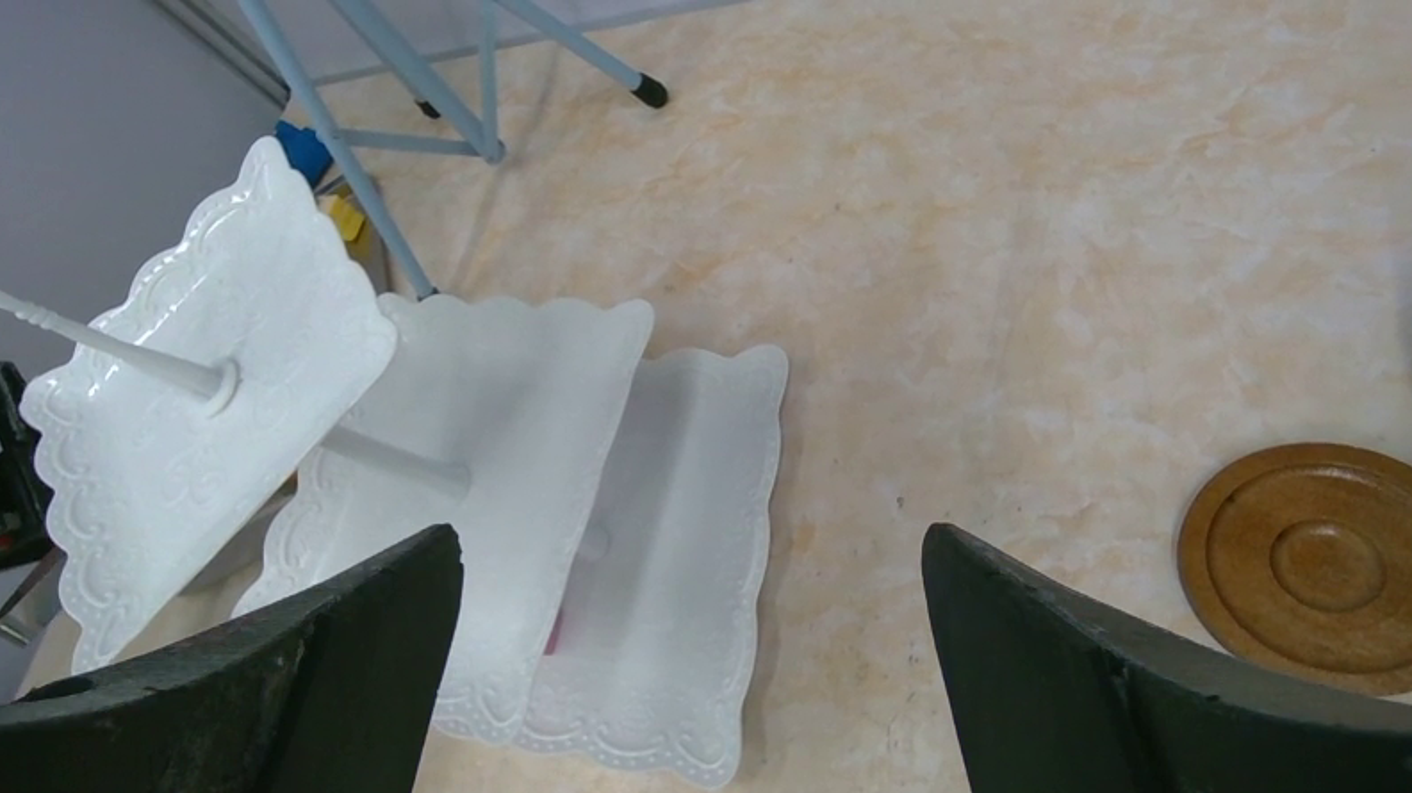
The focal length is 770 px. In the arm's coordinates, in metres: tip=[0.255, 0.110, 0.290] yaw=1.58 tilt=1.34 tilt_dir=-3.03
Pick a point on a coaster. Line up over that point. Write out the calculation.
Coaster: pixel (1323, 539)
Spot straight below the gripper: (920, 702)
Offset right in the image: about 0.184 m
Offset up in the image: about 0.058 m
Image right, in the arm's axes = (cos(yaw), sin(yaw)) = (cos(1.58), sin(1.58)) = (-0.009, 1.000)
Image up, in the arm's axes = (-sin(yaw), cos(yaw)) = (-1.000, -0.009)
Move = offset right * image right + offset up * image up = 0.184 * (-0.009, 1.000) + 0.058 * (-1.000, -0.009) = (-0.060, 0.183) m
Goal = tip + move = (0.255, 0.110) + (-0.060, 0.183) = (0.195, 0.293) m
Length of the move = sqrt((-0.060)^2 + 0.183^2) = 0.193 m
Lined up before the move (within 0.02 m)? 0.193 >= 0.02, so no
